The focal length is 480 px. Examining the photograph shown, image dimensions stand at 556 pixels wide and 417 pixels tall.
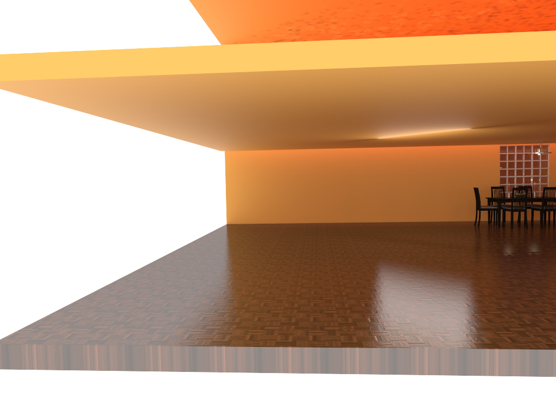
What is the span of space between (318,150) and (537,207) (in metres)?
4.73

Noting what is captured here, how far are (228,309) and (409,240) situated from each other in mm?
4753

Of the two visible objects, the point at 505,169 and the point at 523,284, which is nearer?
the point at 523,284

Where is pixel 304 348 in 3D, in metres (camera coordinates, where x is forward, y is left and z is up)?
(3.02, -0.17, -0.88)

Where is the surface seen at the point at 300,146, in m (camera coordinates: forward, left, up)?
(9.85, -0.46, 1.27)

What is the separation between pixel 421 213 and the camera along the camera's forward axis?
439 inches

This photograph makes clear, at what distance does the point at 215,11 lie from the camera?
897 centimetres

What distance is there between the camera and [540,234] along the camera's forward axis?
8.44 meters

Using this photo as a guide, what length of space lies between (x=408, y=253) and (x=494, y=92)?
317 cm

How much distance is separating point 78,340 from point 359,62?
8.41ft

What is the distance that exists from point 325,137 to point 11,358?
5724mm

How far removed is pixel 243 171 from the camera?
11.4 meters

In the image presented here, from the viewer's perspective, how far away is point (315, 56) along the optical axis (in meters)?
2.90

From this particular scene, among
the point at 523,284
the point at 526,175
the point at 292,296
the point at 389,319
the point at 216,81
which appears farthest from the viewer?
the point at 526,175

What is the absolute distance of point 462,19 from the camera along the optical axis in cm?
969

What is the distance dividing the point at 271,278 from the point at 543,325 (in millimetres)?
2598

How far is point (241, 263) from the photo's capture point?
6076 mm

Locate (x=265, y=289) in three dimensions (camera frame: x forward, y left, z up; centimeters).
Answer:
(462, 12, -78)

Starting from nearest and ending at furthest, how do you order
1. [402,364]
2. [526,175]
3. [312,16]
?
[402,364] < [312,16] < [526,175]

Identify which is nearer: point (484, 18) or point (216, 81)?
point (216, 81)

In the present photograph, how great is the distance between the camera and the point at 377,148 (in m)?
11.2

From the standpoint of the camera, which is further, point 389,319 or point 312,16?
point 312,16

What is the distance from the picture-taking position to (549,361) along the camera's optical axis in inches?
114
